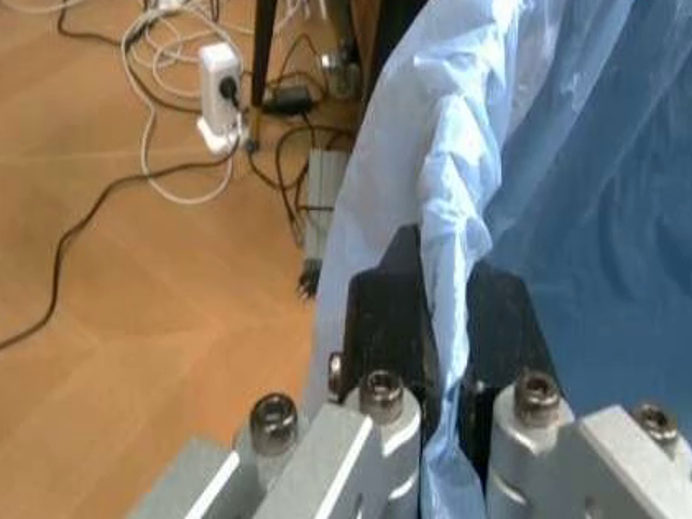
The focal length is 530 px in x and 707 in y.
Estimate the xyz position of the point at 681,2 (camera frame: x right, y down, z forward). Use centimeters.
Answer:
(9.3, -5.3, 13.9)

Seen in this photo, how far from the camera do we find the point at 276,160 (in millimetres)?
1202

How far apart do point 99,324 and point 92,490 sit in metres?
0.229

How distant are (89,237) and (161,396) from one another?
31.4cm

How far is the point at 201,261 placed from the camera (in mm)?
1020

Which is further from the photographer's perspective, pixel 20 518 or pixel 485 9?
pixel 20 518

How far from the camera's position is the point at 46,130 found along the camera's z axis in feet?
3.864

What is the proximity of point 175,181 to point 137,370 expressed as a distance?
35.5 cm

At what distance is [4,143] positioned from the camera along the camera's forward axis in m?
1.143

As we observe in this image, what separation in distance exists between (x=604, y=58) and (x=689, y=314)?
0.336 feet

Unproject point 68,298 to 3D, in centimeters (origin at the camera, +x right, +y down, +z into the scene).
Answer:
(-47.6, 5.0, 94.9)

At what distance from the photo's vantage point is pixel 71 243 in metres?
1.015

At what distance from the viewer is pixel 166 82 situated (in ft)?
4.297

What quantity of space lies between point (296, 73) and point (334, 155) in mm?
307

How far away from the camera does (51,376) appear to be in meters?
0.866

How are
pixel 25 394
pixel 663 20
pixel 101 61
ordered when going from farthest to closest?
pixel 101 61 → pixel 25 394 → pixel 663 20

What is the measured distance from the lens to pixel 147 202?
109.1 cm

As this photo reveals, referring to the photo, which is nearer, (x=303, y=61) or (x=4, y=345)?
(x=4, y=345)

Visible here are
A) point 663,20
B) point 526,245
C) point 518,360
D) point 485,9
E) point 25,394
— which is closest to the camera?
point 518,360

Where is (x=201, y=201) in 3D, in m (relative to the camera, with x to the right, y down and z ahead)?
(-0.291, -0.089, 1.107)

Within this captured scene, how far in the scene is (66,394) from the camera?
853mm

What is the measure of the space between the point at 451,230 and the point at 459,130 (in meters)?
0.017

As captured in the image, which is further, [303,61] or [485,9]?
[303,61]
